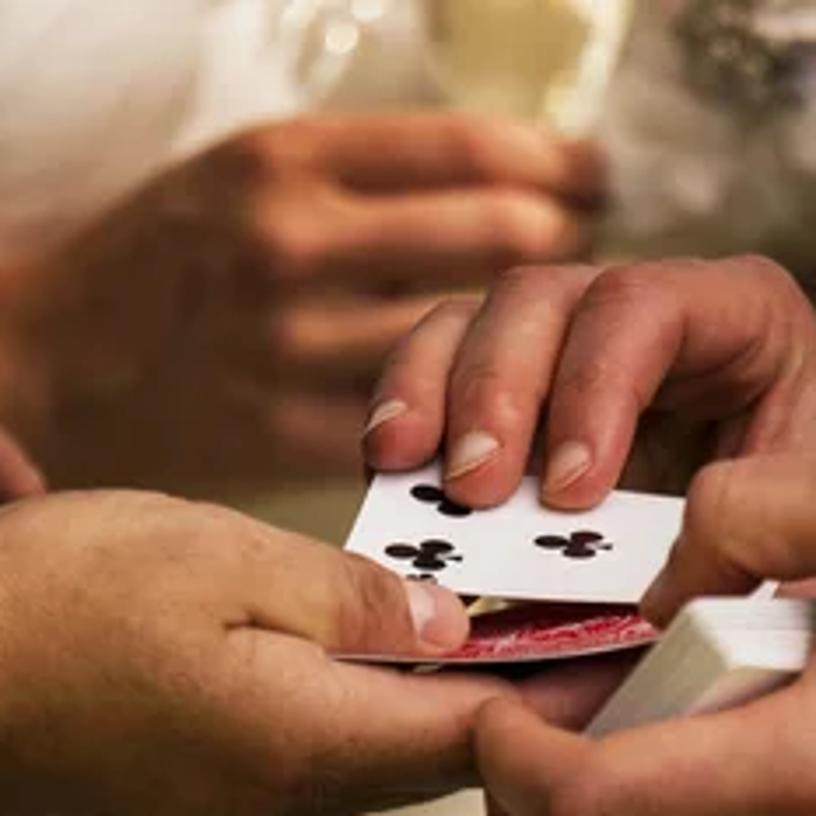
distance camera to the playing card at pixel column 516, row 541:
0.93 meters
